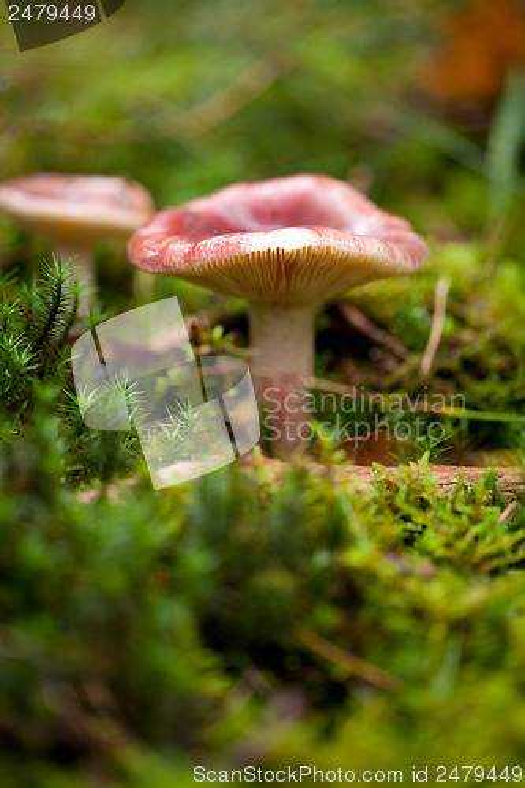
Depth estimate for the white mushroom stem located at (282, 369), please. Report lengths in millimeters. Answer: 228 millimeters
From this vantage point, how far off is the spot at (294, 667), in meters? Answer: 0.150 meters
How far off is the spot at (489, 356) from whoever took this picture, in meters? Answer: 0.239 meters
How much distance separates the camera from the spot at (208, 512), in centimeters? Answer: 15.4 centimeters
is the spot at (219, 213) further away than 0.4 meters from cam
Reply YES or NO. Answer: NO
